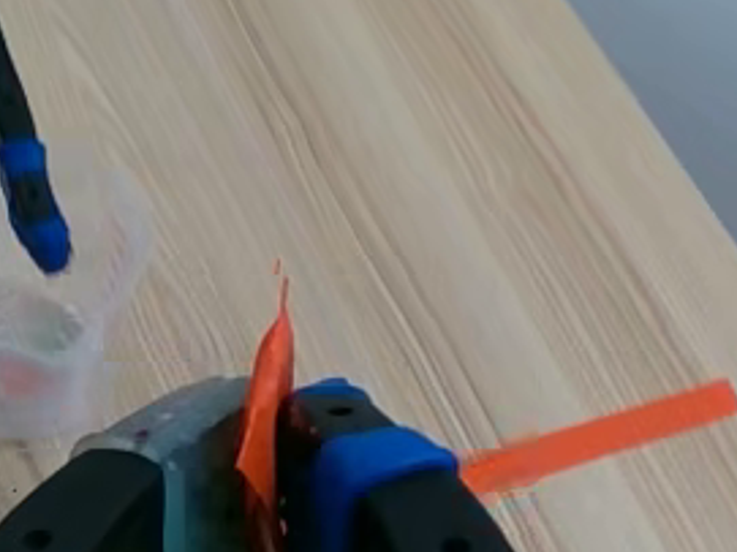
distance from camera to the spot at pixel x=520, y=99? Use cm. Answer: About 62.9 cm.
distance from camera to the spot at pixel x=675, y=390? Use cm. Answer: About 53.2 cm.
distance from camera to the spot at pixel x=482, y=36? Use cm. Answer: About 65.1 cm.
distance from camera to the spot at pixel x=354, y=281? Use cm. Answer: About 51.9 cm.
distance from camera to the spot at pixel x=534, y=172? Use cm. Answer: About 59.6 cm.
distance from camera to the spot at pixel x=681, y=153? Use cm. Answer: About 113.1 cm.
